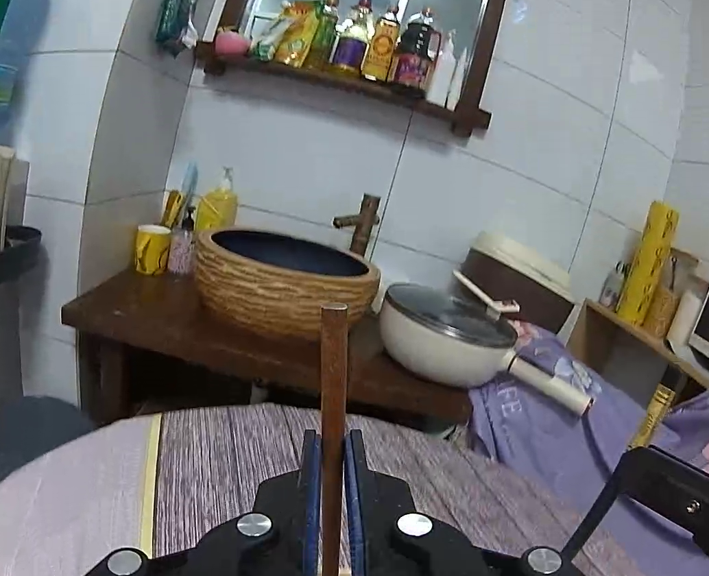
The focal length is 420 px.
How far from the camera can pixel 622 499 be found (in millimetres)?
589

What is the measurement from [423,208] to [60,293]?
35.51 inches

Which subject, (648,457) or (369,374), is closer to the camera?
(648,457)

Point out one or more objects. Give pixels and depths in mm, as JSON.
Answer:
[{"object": "plain brown wooden chopstick", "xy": [333, 371], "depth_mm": 114}]

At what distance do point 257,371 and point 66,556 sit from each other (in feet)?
1.549

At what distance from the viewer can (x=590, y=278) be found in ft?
3.910

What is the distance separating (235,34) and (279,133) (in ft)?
0.960

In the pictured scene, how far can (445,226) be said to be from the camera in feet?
3.702

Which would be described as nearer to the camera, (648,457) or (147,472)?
(648,457)

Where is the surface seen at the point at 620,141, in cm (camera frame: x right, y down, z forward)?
(83.0, -47.7, 107.5)

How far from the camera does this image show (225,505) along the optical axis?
1.168ft

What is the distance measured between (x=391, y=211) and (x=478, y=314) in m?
0.398

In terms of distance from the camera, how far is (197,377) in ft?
3.114

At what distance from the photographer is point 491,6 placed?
934 millimetres

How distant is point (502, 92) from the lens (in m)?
1.034

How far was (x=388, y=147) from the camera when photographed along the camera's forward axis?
1065 millimetres

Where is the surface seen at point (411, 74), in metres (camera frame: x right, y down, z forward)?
(0.137, -0.505, 0.900)

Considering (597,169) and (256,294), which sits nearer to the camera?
(256,294)
